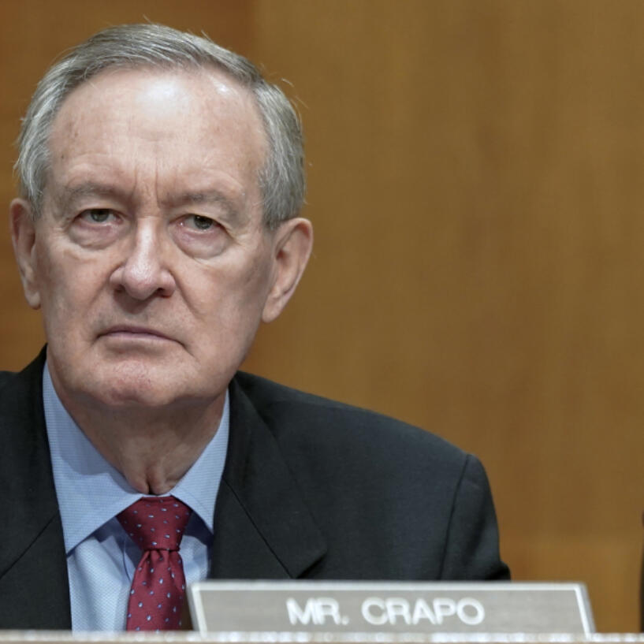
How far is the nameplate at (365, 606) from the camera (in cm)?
386.0
